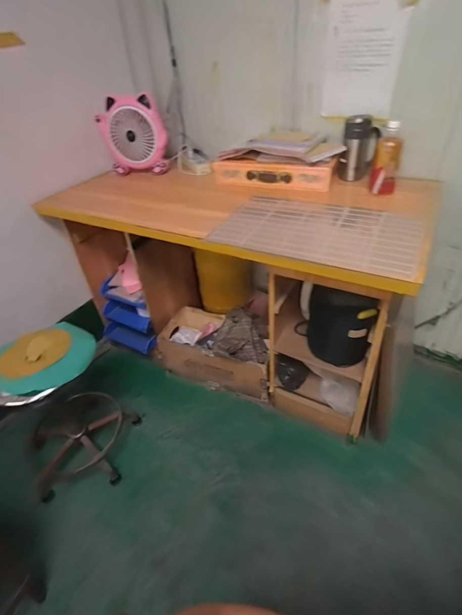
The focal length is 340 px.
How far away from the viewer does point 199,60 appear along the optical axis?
3.808 feet

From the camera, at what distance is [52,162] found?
1.269 metres

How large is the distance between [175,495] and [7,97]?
1.260 metres

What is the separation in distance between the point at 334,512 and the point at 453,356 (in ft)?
2.452

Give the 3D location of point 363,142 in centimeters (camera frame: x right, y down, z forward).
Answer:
(39.4, -49.1, 100.6)

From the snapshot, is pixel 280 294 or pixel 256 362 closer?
pixel 280 294

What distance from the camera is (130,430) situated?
3.884 ft

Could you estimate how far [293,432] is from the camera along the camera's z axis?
3.708ft

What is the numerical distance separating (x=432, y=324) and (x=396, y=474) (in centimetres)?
55.6

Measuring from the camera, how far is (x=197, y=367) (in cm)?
126.6

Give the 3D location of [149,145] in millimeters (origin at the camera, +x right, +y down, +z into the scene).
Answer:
(-292, -581, 1207)

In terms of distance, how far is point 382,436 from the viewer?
3.443ft

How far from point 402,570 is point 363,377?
47.5 centimetres

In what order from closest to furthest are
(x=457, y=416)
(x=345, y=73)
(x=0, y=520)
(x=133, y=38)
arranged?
(x=0, y=520)
(x=345, y=73)
(x=457, y=416)
(x=133, y=38)

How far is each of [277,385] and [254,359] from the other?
117mm

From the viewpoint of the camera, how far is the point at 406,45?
89.0 centimetres

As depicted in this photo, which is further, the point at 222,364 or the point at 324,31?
the point at 222,364

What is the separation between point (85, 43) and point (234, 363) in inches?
49.01

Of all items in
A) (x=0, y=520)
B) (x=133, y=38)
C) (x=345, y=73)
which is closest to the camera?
(x=0, y=520)

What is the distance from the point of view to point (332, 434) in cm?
109.2

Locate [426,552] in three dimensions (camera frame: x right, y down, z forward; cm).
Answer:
(49.5, 62.1, 85.6)

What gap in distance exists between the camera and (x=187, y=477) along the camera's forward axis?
107.2cm

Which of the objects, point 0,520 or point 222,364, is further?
point 222,364
